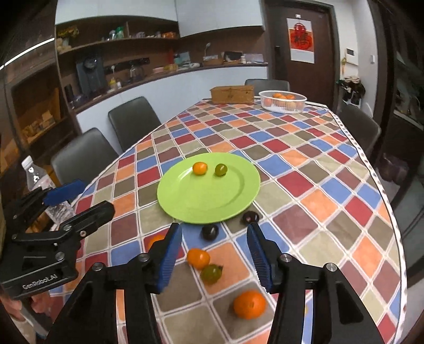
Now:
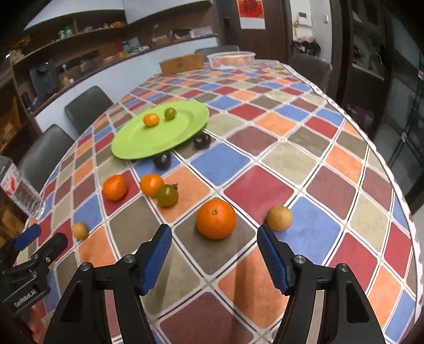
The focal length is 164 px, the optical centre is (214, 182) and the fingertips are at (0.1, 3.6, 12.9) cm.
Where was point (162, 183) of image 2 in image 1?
[209, 260]
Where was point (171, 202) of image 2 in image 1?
[214, 279]
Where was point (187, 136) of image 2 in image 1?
[238, 211]
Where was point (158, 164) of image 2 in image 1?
[206, 234]
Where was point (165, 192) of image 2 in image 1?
[211, 271]
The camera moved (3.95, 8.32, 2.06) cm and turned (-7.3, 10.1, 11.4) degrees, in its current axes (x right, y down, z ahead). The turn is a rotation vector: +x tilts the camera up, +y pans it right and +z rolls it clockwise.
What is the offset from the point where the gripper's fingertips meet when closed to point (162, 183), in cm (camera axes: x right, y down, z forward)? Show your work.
Same point in image 1: (209, 260)
Lens distortion: too large to triangulate
Depth ≈ 19.9 cm
Right of the camera ≈ -6.6 cm
Down from the camera ≈ 0.1 cm
From the fingertips = (right, down, depth) − fingertips = (-6.6, 0.1, 19.9) − (0.1, 3.6, 12.9) = (-6.7, -3.5, 7.0) cm
Between the fingers? no
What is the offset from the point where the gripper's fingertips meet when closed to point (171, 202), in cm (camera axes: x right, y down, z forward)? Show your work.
Same point in image 1: (214, 279)
Lens distortion: too large to triangulate
Depth ≈ 18.5 cm
Right of the camera ≈ -5.0 cm
Down from the camera ≈ 2.4 cm
From the fingertips = (right, down, depth) − fingertips = (-5.0, 2.4, 18.5) − (0.1, 3.6, 12.9) = (-5.1, -1.2, 5.6) cm
Between the fingers? no
